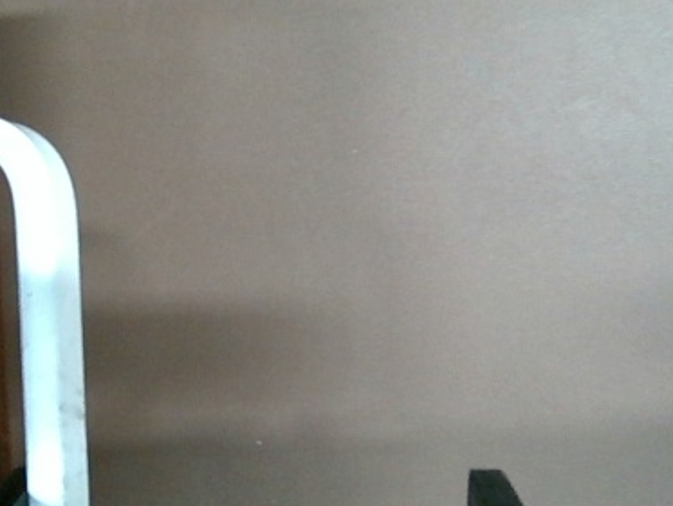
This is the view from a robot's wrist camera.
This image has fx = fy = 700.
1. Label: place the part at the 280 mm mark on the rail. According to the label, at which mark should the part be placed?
The part should be placed at the 280 mm mark.
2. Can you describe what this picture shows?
A shiny, pale curved bar stands at the left in front of a plain brownish-grey surface, with a small dark tip poking in at the bottom right.
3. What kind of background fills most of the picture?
A plain, dull brownish-grey surface fills most of the picture.
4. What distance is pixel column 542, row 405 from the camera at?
10.7 inches
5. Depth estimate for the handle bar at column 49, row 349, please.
5.0 inches
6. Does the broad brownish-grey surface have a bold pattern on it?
No, it looks mostly plain, with soft shadows and a couple of tiny pale specks.
